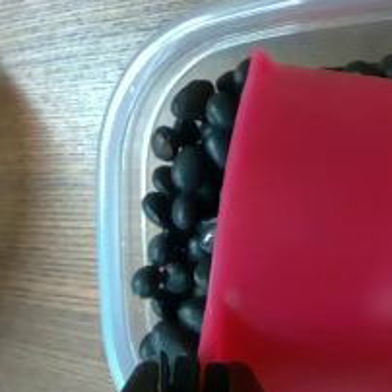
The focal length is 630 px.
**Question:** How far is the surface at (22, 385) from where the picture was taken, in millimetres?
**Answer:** I'd estimate 294 millimetres.

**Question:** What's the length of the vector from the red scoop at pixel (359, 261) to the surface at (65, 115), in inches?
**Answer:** Best guess: 7.1 inches.

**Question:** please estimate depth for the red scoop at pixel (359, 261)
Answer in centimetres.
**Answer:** Close to 11.4 centimetres.

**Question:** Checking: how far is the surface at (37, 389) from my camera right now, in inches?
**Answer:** Roughly 11.3 inches.

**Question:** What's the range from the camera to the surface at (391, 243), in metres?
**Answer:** The camera is 0.116 metres from the surface at (391, 243).

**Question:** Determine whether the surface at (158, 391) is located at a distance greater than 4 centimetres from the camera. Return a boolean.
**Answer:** true

